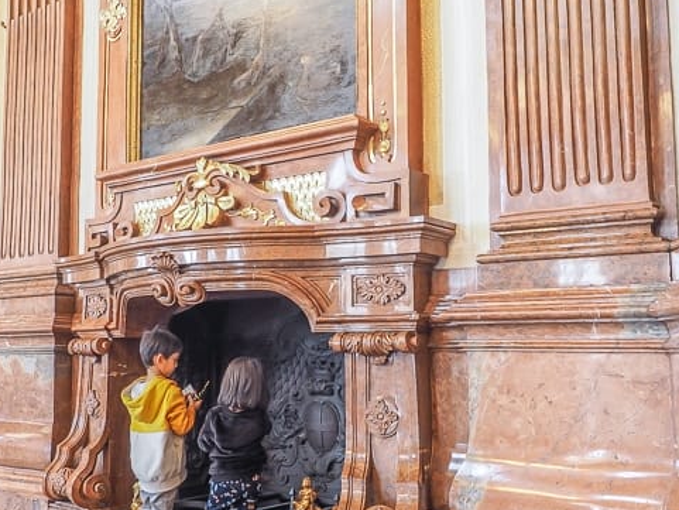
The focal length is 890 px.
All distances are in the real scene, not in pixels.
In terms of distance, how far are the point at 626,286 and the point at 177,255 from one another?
7.10 feet

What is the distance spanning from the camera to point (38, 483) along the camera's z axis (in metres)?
5.22

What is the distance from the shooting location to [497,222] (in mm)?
3905

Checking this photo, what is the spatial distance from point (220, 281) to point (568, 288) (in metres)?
1.69

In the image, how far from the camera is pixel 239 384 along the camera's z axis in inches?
154

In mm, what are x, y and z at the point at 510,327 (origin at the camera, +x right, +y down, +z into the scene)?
(702, 297, 3717)

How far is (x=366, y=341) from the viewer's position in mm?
4005

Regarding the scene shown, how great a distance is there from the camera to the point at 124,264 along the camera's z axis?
4.78 meters

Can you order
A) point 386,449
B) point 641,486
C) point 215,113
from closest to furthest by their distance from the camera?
point 641,486 → point 386,449 → point 215,113

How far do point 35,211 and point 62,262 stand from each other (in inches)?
20.0

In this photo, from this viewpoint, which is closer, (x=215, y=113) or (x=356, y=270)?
(x=356, y=270)

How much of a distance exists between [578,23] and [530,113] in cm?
41

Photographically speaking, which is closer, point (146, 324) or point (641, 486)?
point (641, 486)

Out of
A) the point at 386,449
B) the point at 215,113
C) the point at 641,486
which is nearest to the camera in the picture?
the point at 641,486

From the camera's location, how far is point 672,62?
3.62 m

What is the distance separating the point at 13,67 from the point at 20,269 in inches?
55.5

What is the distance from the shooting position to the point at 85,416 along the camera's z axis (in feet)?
17.0

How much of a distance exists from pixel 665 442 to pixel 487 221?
1215 millimetres

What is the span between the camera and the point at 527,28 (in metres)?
3.92

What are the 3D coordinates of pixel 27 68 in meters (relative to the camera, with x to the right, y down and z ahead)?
(-2.09, -1.25, 5.88)

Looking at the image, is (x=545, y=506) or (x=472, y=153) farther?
(x=472, y=153)

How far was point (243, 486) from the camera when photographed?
3.88 metres

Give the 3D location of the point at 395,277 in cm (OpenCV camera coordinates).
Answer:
(25, 10, 402)
